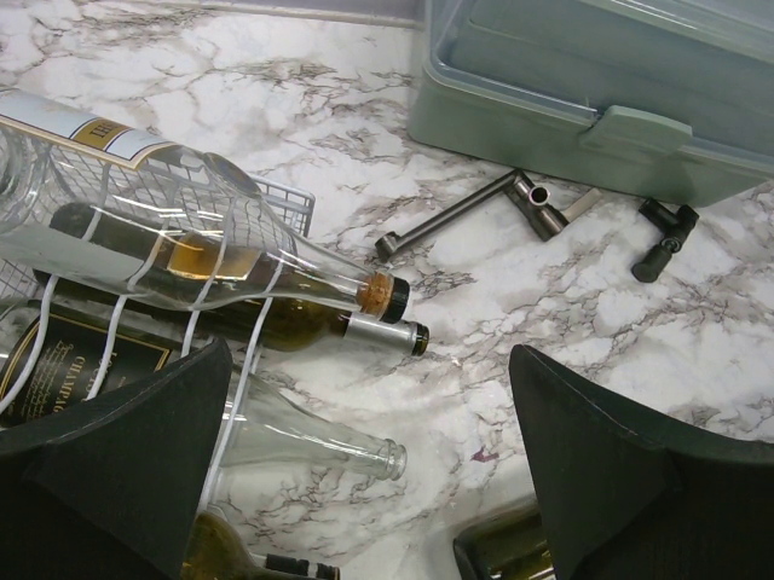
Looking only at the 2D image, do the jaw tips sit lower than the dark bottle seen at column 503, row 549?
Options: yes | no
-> no
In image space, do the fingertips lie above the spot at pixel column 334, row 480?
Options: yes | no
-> yes
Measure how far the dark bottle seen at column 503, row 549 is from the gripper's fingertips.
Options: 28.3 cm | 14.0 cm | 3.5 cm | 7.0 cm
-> 28.3 cm
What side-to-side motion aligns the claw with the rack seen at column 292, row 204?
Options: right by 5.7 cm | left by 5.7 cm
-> left by 5.7 cm
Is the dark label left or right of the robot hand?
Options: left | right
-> left
